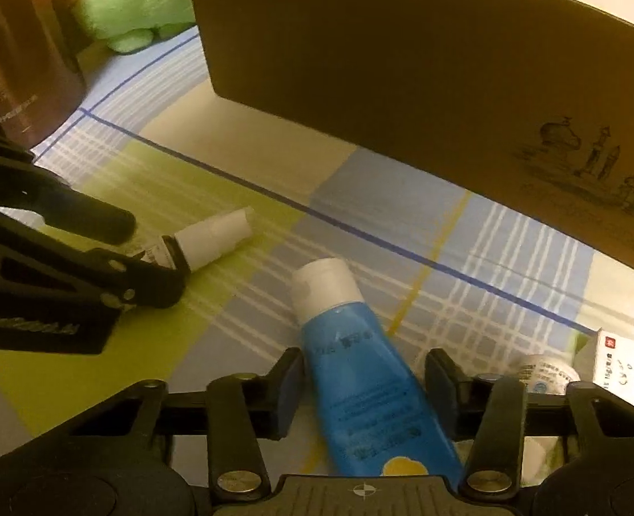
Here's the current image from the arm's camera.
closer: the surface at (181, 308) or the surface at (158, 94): the surface at (181, 308)
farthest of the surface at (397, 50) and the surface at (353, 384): the surface at (397, 50)
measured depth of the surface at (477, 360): 16.7 cm
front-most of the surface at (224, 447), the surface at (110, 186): the surface at (224, 447)
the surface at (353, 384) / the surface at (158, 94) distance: 27.7 cm
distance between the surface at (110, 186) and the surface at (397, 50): 18.8 cm
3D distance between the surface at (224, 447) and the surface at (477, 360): 13.0 cm
